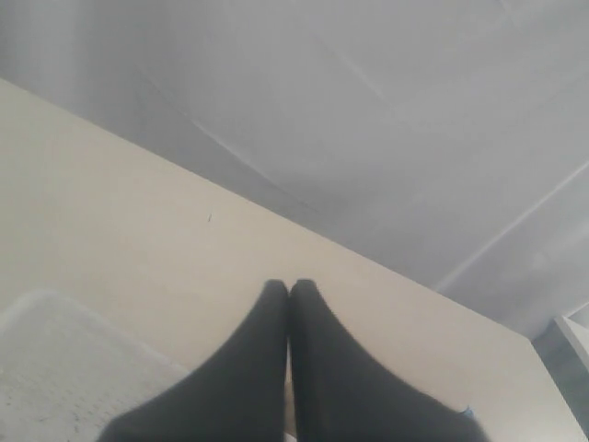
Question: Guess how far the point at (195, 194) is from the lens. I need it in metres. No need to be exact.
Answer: approx. 0.61 m

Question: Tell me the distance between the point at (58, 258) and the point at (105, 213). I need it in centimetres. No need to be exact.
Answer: approx. 9 cm

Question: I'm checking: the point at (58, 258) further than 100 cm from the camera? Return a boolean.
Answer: false

